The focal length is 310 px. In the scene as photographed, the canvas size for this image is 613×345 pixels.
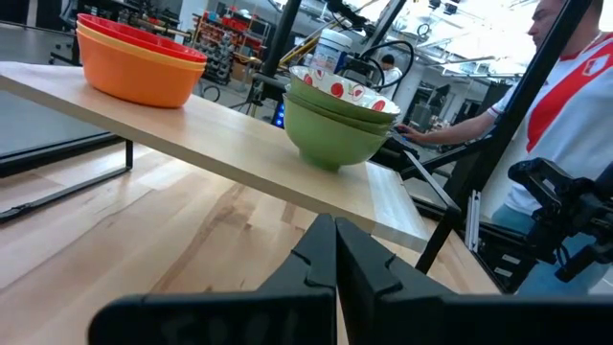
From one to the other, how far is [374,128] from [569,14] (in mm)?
625

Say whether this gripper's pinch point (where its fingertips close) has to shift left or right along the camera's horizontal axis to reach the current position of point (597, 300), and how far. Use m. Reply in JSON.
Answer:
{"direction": "right", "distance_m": 0.024}

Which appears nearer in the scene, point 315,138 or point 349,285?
point 349,285

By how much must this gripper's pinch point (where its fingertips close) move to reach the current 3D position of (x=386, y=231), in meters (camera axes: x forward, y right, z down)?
(0.148, 0.054, 0.027)

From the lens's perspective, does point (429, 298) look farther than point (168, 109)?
No

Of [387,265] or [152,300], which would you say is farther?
[387,265]

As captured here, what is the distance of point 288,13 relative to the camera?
1.283 meters

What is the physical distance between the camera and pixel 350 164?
13.31 inches

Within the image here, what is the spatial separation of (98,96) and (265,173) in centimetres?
19.7

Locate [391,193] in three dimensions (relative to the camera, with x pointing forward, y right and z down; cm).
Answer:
(35.1, 9.3, 1.9)

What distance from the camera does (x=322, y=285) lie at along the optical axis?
2.40 inches

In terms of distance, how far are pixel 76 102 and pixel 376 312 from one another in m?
0.326

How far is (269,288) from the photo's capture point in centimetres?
5.9

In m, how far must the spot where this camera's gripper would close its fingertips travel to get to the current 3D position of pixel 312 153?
0.232

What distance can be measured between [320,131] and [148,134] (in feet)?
0.515

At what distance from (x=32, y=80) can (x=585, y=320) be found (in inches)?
15.46

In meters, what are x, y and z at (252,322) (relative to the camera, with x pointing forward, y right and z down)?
(0.036, -0.007, 0.017)

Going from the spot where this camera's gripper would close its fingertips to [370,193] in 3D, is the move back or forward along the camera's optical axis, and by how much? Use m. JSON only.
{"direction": "forward", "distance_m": 0.213}

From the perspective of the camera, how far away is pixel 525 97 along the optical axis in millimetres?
719

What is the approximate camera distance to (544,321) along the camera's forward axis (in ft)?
0.121

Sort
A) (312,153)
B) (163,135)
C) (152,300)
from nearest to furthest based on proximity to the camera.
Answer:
(152,300) → (163,135) → (312,153)

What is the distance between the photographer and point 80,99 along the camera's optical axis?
0.286 m

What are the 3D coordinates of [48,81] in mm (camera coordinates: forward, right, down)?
(295, -251, -90)

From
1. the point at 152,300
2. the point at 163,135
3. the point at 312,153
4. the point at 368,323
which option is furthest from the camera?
the point at 312,153

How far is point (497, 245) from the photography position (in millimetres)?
851

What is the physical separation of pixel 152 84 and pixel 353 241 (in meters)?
0.328

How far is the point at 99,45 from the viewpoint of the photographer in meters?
0.298
